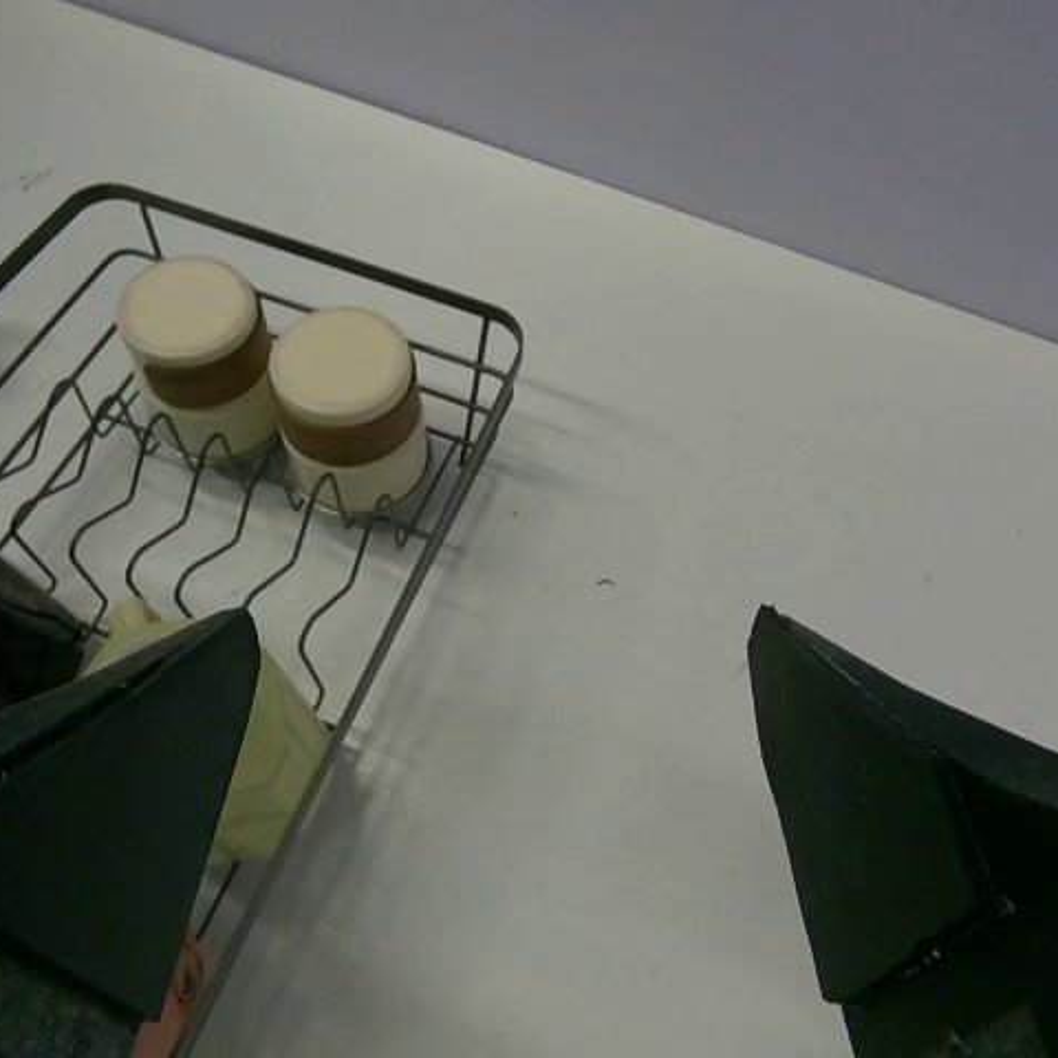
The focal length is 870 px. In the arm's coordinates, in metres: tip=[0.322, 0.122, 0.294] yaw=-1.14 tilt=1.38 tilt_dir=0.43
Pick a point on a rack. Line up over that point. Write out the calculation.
Rack: at (164, 523)
Where the gripper would land: (516, 864)
Offset right in the image ≈ -0.195 m
Offset up in the image ≈ 0.173 m
Image right, in the arm's axes = (cos(yaw), sin(yaw)) = (cos(-1.14), sin(-1.14)) = (0.418, -0.909)
Image up, in the arm's axes = (-sin(yaw), cos(yaw)) = (0.909, 0.418)
Move = offset right × image right + offset up × image up = -0.195 × (0.418, -0.909) + 0.173 × (0.909, 0.418) = (0.076, 0.250) m
New position = tip + move = (0.322, 0.122) + (0.076, 0.250) = (0.398, 0.372) m
Distance to move = √(0.076² + 0.250²) = 0.261 m
Lined up already (within 0.02 m)? 0.261 ≥ 0.02, so no
